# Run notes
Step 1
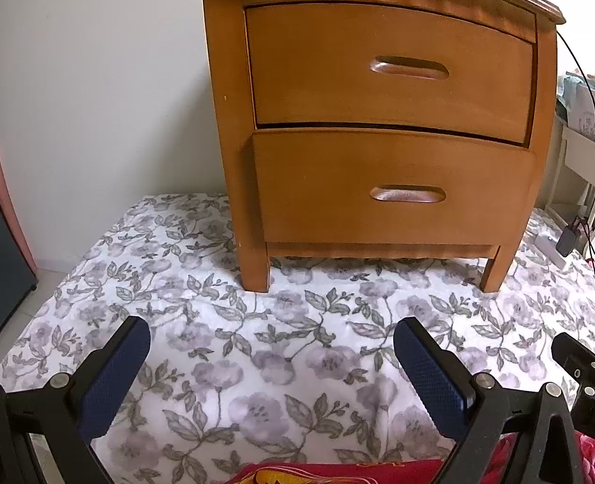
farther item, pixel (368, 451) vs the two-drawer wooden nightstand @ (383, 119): the two-drawer wooden nightstand @ (383, 119)
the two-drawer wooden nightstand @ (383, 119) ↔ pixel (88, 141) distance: 120 centimeters
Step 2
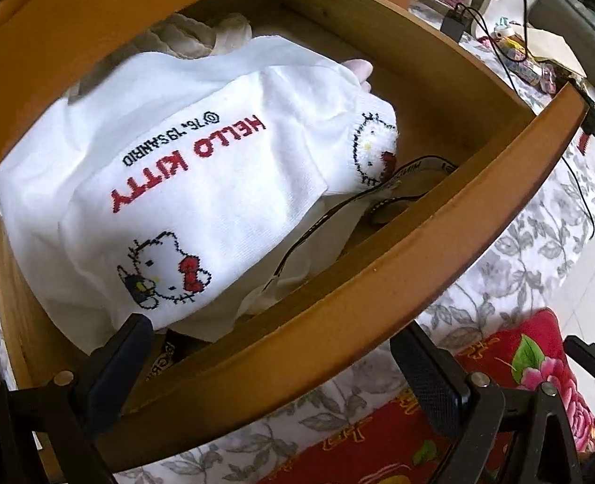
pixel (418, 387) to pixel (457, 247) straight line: 5 centimeters
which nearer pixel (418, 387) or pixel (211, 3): pixel (418, 387)
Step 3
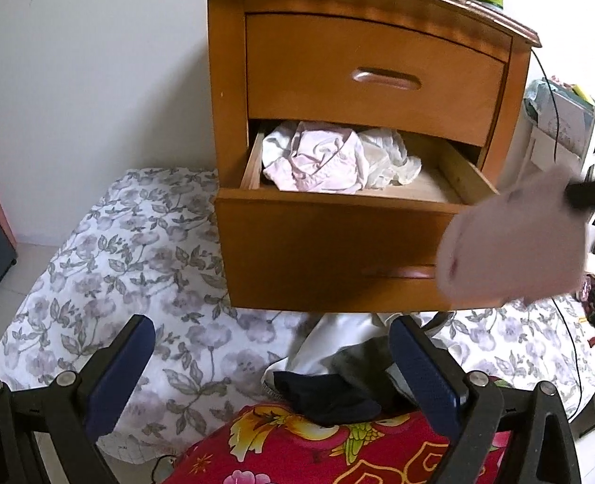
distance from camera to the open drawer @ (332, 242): 26 centimeters
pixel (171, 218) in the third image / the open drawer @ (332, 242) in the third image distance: 50 centimeters
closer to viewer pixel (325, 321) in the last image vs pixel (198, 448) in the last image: pixel (198, 448) in the last image
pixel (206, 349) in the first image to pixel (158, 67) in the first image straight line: 91 centimeters
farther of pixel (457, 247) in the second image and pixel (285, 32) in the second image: pixel (285, 32) in the second image
